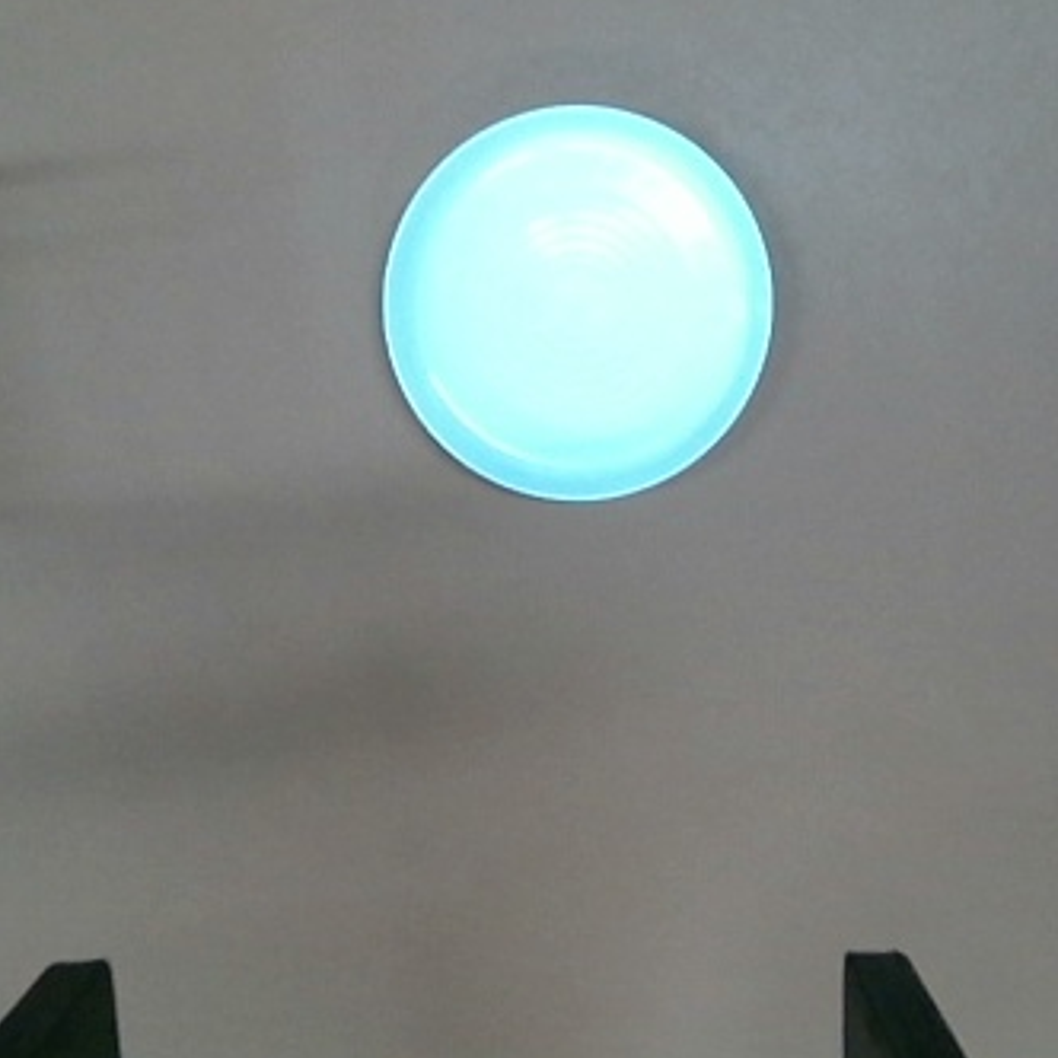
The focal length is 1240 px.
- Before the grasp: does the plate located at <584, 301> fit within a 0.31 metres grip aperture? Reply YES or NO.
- YES.
